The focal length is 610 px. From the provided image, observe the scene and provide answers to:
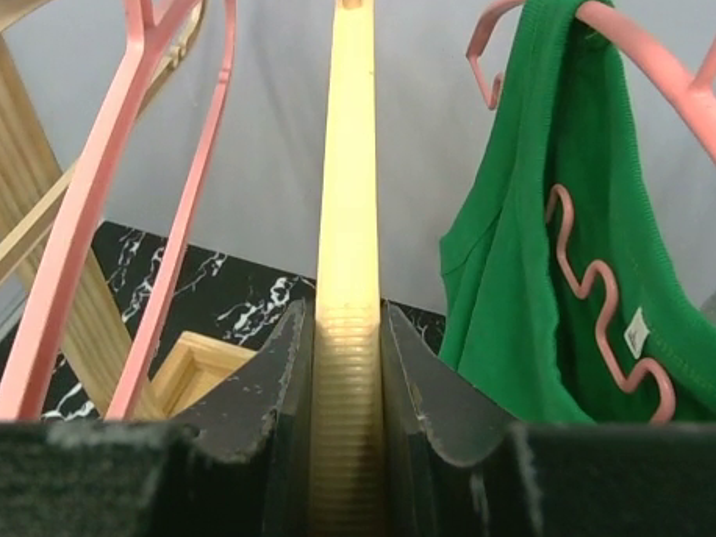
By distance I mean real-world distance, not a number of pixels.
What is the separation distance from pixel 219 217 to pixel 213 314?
0.116m

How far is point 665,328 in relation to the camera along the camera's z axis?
20.3cm

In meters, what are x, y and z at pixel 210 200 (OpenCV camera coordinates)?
(-0.174, -0.080, 0.716)

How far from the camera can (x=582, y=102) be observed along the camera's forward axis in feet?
0.828

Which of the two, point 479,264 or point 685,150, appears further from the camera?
point 685,150

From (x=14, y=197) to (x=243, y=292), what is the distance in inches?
16.98

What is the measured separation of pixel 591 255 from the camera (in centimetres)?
26.2

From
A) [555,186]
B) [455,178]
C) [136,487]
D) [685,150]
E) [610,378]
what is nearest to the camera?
[136,487]

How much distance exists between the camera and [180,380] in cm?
63.7

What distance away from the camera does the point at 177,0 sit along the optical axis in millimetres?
196

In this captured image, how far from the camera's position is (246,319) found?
0.724 metres

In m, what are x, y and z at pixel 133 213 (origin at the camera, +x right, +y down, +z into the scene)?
(-0.292, -0.072, 0.792)

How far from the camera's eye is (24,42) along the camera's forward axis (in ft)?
2.036

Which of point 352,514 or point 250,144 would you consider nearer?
point 352,514

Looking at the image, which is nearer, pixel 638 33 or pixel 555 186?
pixel 638 33

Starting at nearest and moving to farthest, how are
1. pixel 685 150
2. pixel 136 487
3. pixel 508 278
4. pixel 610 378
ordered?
1. pixel 136 487
2. pixel 610 378
3. pixel 508 278
4. pixel 685 150

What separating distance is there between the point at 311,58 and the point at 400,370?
468 mm

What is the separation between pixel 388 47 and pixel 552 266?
0.919ft

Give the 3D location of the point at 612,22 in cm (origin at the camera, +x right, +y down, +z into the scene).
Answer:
(9.0, -8.7, 21.2)

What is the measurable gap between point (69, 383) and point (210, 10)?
1.376 ft

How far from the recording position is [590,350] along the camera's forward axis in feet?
0.862

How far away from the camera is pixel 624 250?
23.2 centimetres

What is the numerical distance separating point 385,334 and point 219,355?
54.6cm
